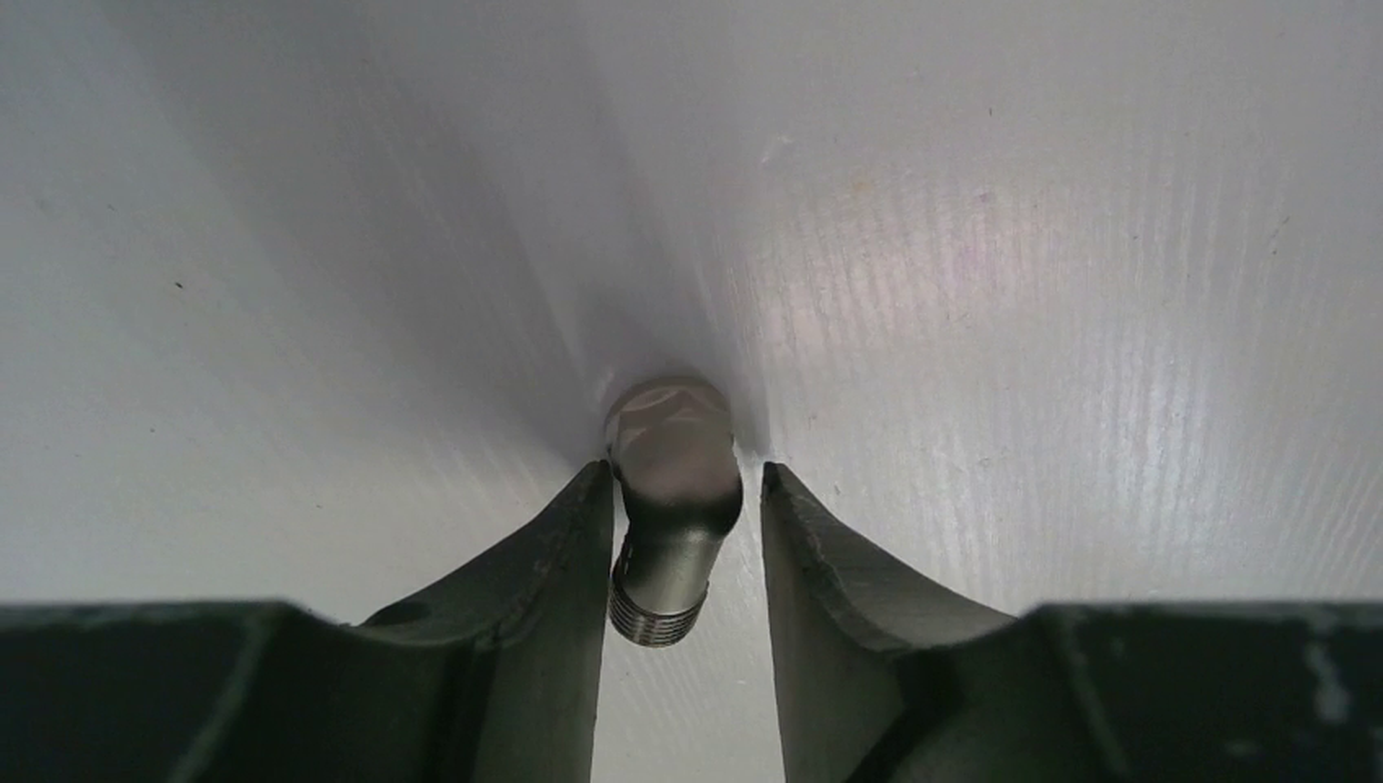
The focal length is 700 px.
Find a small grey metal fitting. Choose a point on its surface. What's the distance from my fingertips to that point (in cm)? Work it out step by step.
Where the fingertips would meet: pixel (687, 478), depth ≈ 14.9 cm
Small grey metal fitting: pixel (669, 428), depth ≈ 13.0 cm
Ahead = object depth - fingertip depth = 13.0 - 14.9 = -1.9 cm
Right of the fingertips ≈ -0.3 cm
Down from the fingertips ≈ -1.1 cm
Distance = √(ahead² + right² + down²) = √((-1.9)² + (-0.3)² + (-1.1)²) = 2.2 cm
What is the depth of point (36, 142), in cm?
10.4
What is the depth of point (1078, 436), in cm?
16.2
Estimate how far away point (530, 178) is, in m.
0.115
